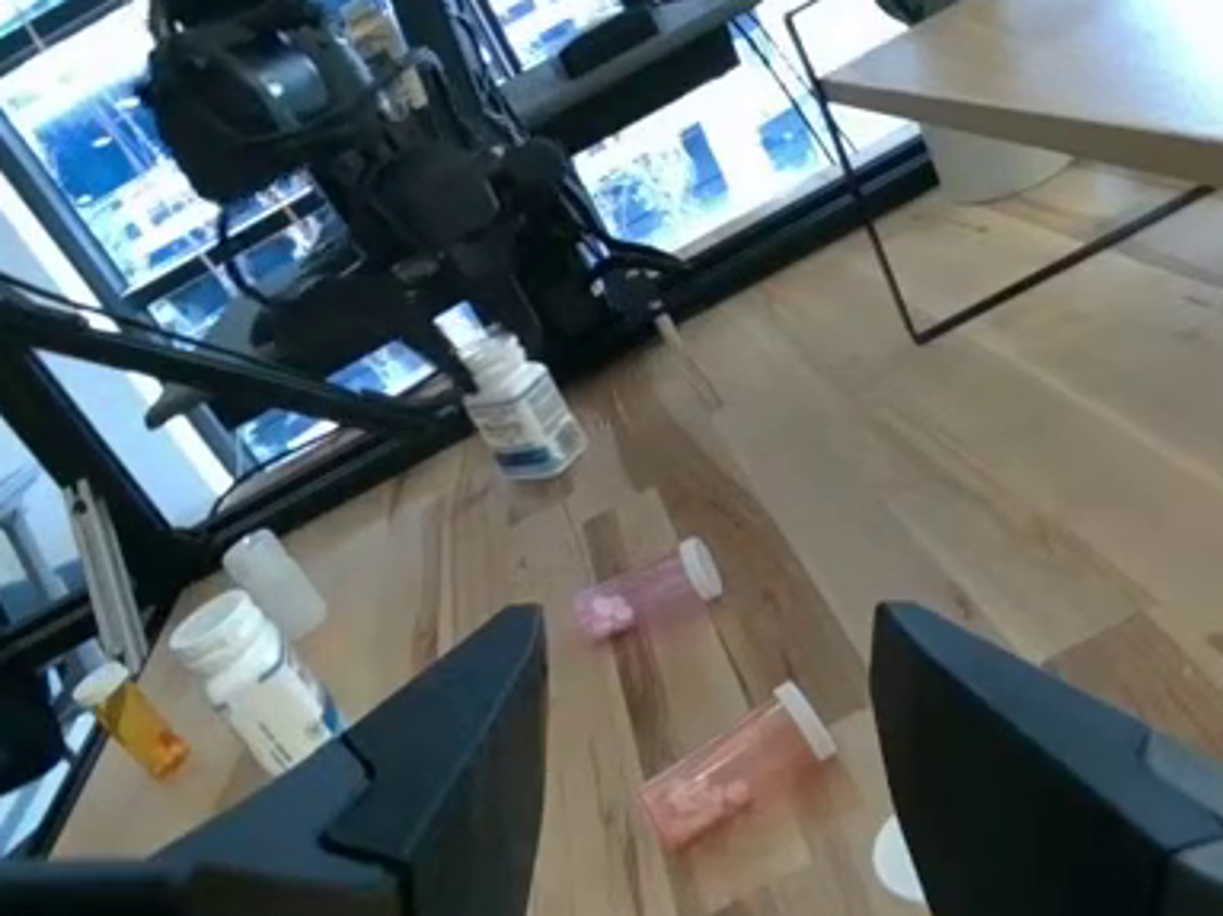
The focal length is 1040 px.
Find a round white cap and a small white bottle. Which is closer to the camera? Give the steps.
Round white cap: pixel (793, 703), depth ≈ 33.7 cm
Small white bottle: pixel (531, 432), depth ≈ 58.3 cm
Depths: 33.7 < 58.3
Closer to the camera: round white cap
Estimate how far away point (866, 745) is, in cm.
32.9
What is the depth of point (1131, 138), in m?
0.255
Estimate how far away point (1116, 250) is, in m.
0.529
